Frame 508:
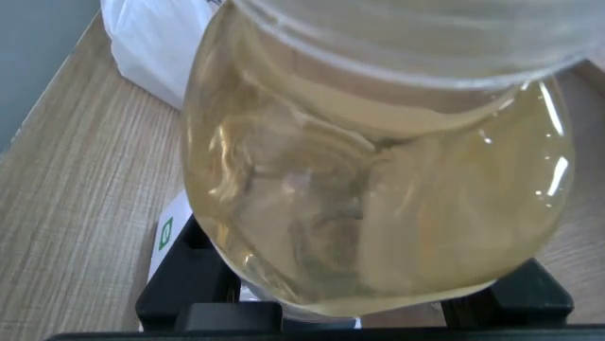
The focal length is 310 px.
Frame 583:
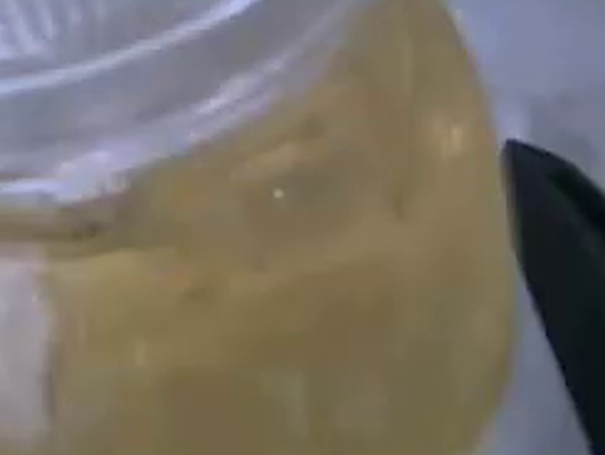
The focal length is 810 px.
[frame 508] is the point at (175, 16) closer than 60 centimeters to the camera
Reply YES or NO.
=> YES.
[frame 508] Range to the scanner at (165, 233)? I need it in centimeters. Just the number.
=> 17.8
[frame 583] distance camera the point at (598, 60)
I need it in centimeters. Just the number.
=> 16.7
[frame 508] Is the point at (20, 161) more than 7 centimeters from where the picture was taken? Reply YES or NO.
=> YES.
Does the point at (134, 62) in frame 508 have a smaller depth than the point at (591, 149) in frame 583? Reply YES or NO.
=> NO.
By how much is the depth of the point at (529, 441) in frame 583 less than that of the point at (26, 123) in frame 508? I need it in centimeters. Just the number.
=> 2.9
